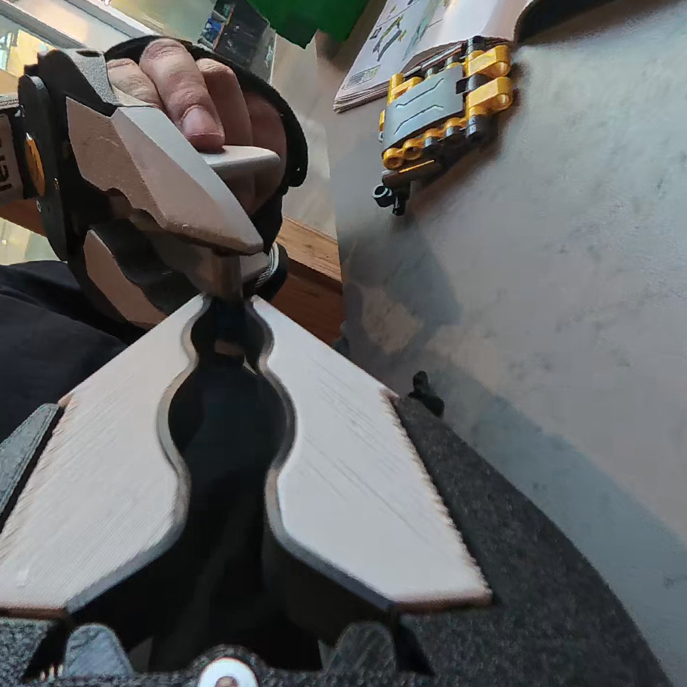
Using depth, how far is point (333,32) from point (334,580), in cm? Roughly 45.3 cm.
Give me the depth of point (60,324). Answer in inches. Roughly 13.5 in.
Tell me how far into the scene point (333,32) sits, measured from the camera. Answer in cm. Roughly 42.7 cm.
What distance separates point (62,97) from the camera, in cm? Roughly 16.9 cm.
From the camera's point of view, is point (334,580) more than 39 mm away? Yes.
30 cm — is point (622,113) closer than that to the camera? Yes.
